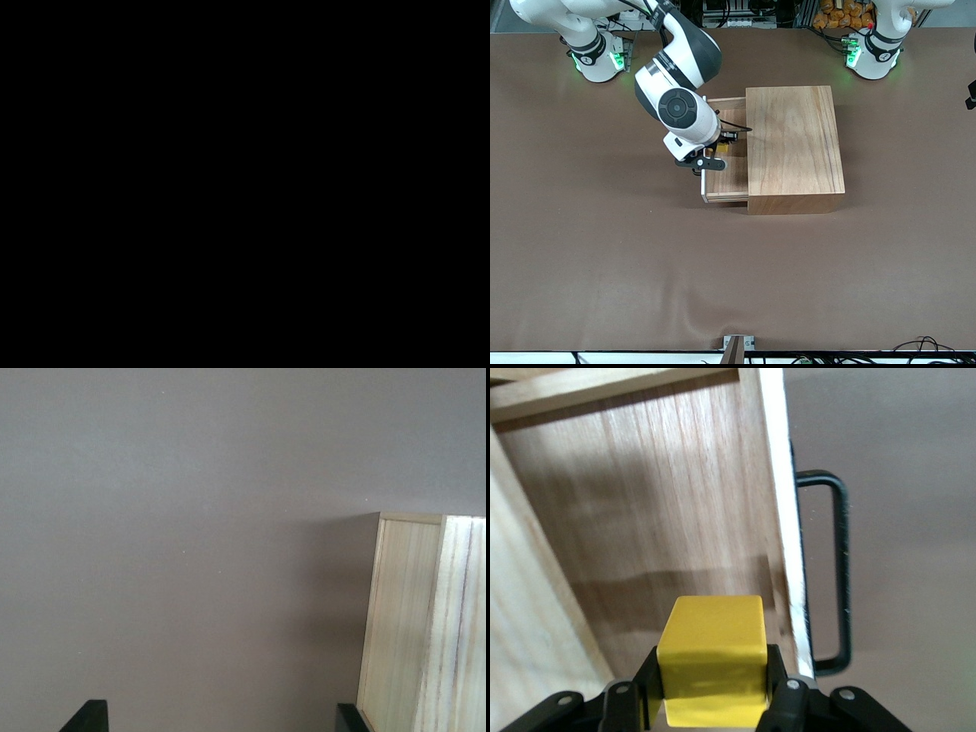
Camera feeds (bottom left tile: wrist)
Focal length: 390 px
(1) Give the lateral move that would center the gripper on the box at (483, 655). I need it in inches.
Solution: That's 10.9 in to the right.
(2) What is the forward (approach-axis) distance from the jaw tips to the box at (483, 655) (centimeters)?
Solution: I'd say 26.7 cm.
